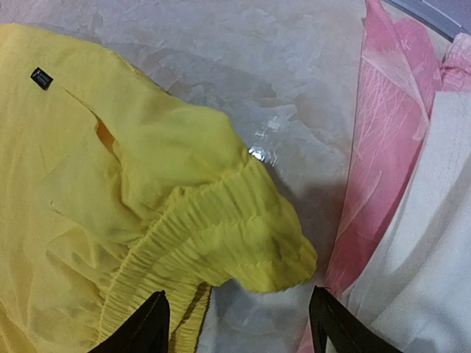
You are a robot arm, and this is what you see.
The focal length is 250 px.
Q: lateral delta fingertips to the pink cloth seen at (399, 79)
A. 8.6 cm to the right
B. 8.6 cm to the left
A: A
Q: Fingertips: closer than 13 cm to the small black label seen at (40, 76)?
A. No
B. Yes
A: A
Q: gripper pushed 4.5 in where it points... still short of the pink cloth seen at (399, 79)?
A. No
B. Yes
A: A
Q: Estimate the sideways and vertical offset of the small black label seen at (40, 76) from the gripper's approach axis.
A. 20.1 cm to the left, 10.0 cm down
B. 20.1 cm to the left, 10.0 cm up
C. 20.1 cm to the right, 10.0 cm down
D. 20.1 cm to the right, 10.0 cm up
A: B
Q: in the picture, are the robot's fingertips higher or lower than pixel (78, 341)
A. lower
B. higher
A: B
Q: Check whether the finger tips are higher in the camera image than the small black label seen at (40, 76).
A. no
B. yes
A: A
